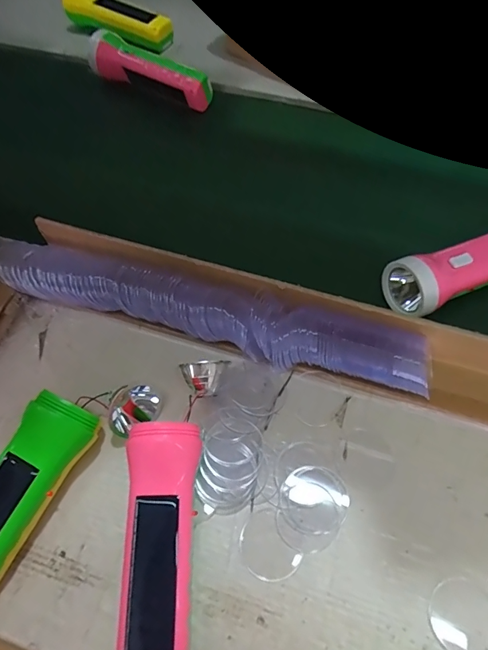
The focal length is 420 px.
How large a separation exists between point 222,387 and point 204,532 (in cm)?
10.3

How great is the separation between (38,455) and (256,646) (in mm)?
185

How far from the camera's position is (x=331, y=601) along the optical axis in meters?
0.27

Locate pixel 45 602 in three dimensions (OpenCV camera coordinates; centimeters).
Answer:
(-13.0, 18.2, 27.2)

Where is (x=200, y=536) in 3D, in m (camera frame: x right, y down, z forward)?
(-0.030, 0.147, 0.288)

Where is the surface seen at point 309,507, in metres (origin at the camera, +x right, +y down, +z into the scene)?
(0.046, 0.130, 0.295)

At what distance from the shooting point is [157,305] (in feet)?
1.08

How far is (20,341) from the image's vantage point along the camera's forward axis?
35.6cm

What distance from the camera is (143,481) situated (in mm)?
268

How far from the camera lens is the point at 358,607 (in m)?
0.27

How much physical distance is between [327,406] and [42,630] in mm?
244

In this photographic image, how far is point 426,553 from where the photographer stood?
0.922 feet

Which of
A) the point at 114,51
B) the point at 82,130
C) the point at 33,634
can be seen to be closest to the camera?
the point at 33,634

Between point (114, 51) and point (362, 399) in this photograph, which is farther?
point (114, 51)

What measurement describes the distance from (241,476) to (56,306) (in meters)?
0.22

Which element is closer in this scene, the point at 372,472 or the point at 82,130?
the point at 372,472

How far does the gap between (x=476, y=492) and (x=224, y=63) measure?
23.34 inches

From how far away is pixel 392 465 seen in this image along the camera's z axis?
30.6 cm

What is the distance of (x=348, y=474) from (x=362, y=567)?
2.33 inches

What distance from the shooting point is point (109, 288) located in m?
0.34

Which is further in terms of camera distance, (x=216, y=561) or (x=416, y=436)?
(x=416, y=436)

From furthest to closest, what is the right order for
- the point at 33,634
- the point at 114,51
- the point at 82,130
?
the point at 82,130 → the point at 114,51 → the point at 33,634

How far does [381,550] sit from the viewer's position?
11.12 inches
